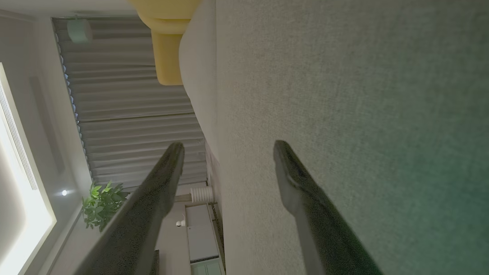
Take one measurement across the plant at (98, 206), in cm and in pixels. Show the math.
Physical span: about 65.2 cm
Edge pixels: (85, 224), (113, 186)
Span in pixels = sqrt((113 - 85)^2 + (224 - 186)^2) = 47 px
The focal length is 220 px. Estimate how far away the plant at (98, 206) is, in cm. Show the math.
Distance = focal length * physical span / span in pixels = 220 * 65.2 / 47 = 305.2 cm
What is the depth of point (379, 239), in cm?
10.0
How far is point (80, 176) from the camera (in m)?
3.800
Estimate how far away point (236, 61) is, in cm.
24.9
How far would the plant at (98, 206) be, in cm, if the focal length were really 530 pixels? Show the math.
Distance = focal length * physical span / span in pixels = 530 * 65.2 / 47 = 735.2 cm
